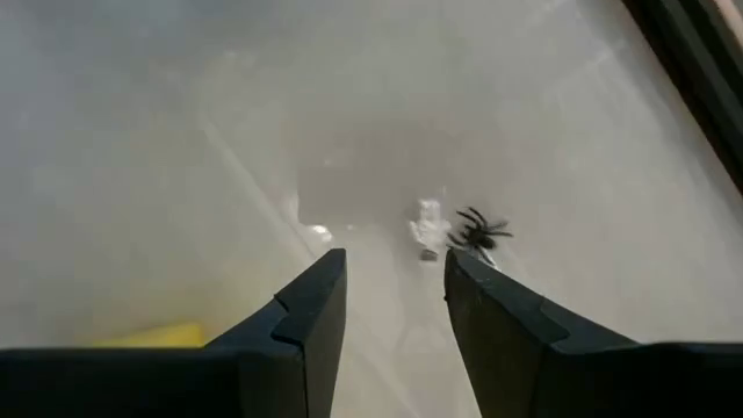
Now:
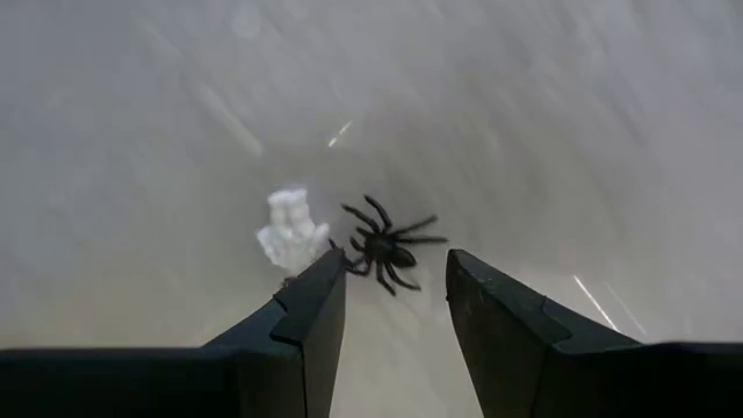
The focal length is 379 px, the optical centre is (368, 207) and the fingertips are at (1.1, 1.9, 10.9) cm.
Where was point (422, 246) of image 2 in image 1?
[499, 237]
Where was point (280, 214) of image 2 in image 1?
[426, 212]
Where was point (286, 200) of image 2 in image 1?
[431, 204]
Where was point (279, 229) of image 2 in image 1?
[424, 221]
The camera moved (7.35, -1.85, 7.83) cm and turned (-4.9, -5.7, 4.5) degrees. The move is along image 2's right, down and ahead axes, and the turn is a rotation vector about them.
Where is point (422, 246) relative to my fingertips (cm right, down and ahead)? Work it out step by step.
Same point in image 1: (499, 237)
Lens distortion: small
Without the rotation = (499, 237) rotated by (4.9, 5.7, -4.5) degrees = (543, 193)
Shift in x = 543 - 422 = 121 px
Pixels from centre = 543 - 368 = 175 px
Depth = (focal length * move right - pixels from centre * move ahead) / shift = (379 * 7.35 - 175 * 7.83) / 121 = (2785.65 - 1370.25) / 121 = 1415.4 / 121 = 11.7 cm
Right of the camera = (x - centre x) * depth / focal length = (422 - 368) * 11.7 / 379 = 1.7 cm
Down from the camera = (y - centre y) * depth / focal length = (246 - 207) * 11.7 / 379 = 1.2 cm
From the fingertips = (right, down, depth) - fingertips = (1.7, 1.2, 11.7) - (1.1, 1.9, 10.9) = (0.6, -0.7, 0.8) cm
Would closing now pinch that exact spot? maybe
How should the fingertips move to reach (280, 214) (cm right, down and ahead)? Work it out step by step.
Same point in image 1: (426, 212)
Lens distortion: small
Without the rotation = (426, 212) rotated by (4.9, 5.7, -4.5) degrees = (464, 173)
Shift in x = 464 - 280 = 184 px
Pixels from centre = 464 - 368 = 96 px
Depth = (focal length * move right - pixels from centre * move ahead) / shift = (379 * 7.35 - 96 * 7.83) / 184 = (2785.65 - 751.68) / 184 = 2033.97 / 184 = 11.1 cm
Right of the camera = (x - centre x) * depth / focal length = (280 - 368) * 11.1 / 379 = -2.6 cm
Down from the camera = (y - centre y) * depth / focal length = (214 - 207) * 11.1 / 379 = 0.2 cm
From the fingertips = (right, down, depth) - fingertips = (-2.6, 0.2, 11.1) - (1.1, 1.9, 10.9) = (-3.7, -1.7, 0.2) cm
Would closing now pinch that exact spot? maybe
